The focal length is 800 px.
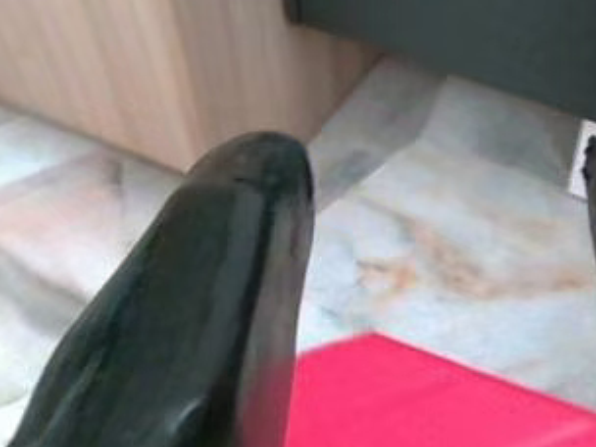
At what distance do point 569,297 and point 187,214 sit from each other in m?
0.866

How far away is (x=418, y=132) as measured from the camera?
3.475 ft

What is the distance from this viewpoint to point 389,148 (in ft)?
3.434

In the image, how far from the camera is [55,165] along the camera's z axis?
42.56 inches

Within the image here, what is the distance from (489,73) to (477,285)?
25.0 centimetres

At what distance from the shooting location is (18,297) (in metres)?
0.958

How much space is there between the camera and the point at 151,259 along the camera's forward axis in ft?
0.227

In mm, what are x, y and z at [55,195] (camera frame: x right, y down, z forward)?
(-299, -37, 1047)

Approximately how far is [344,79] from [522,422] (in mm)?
780

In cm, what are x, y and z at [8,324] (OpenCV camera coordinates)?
(-31.5, 11.0, 93.5)

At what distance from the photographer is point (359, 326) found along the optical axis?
882 millimetres

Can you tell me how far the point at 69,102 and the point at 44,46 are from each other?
81 millimetres

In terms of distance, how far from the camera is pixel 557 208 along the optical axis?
0.953 meters

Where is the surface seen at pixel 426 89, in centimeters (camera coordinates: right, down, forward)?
(18.4, -19.2, 111.3)

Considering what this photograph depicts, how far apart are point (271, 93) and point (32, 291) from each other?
354mm

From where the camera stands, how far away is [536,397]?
0.350 m

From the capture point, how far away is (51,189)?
3.460ft
